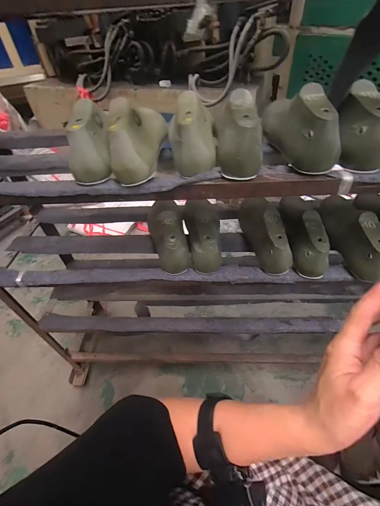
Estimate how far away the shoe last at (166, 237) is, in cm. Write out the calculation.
Edges: (160, 201), (176, 274)
Actual size ~ 17.2 cm
Size in pixels = sqrt((176 - 160)**2 + (274 - 201)**2) = 75 px
Focal length ~ 250 px
Depth = focal length * actual size / size in pixels = 250 * 17.2 / 75 = 57.3 cm
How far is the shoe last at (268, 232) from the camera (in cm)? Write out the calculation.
Edges: (252, 198), (279, 275)
Actual size ~ 18.3 cm
Size in pixels = sqrt((279 - 252)**2 + (275 - 198)**2) = 82 px
Depth = focal length * actual size / size in pixels = 250 * 18.3 / 82 = 55.8 cm
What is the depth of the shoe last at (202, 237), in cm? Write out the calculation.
Edges: (198, 200), (211, 273)
Actual size ~ 17.1 cm
Size in pixels = sqrt((211 - 198)**2 + (273 - 200)**2) = 74 px
Depth = focal length * actual size / size in pixels = 250 * 17.1 / 74 = 57.8 cm
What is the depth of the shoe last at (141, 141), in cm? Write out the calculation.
Edges: (126, 98), (126, 187)
Actual size ~ 13.8 cm
Size in pixels = 187 - 98 = 89 px
Depth = focal length * actual size / size in pixels = 250 * 13.8 / 89 = 38.8 cm
